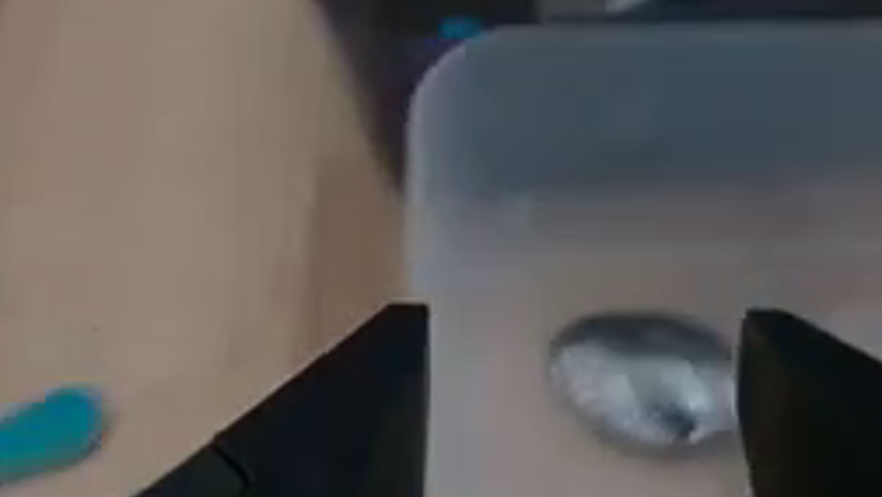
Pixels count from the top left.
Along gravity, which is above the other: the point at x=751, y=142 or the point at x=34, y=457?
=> point at x=751, y=142
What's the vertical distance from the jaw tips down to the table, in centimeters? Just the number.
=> 18.0
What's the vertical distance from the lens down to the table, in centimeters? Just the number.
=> 28.1
